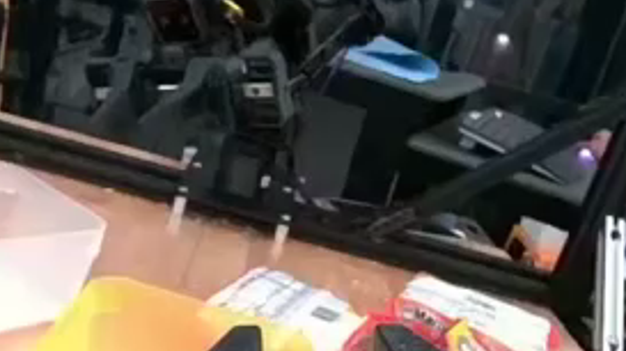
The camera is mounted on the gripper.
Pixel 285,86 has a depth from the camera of 58 cm.
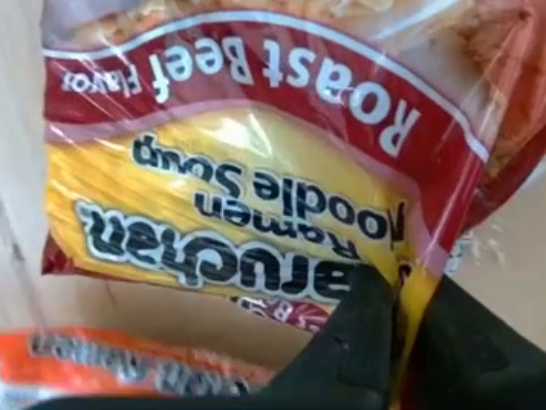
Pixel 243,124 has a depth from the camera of 10 cm.
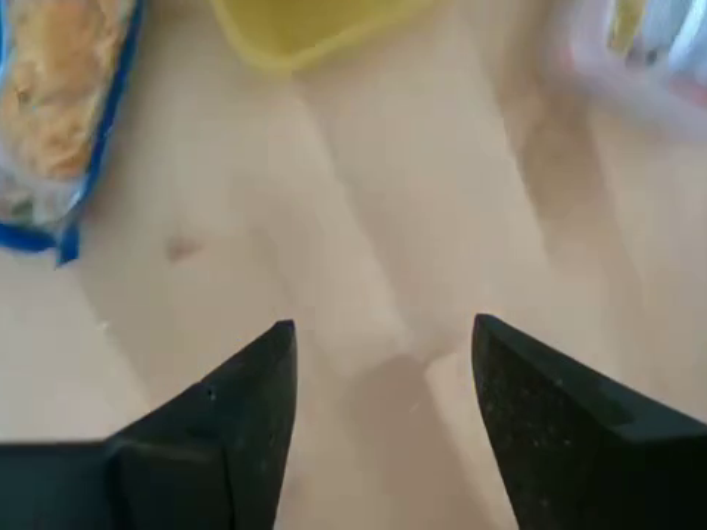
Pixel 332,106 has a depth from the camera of 24 cm.
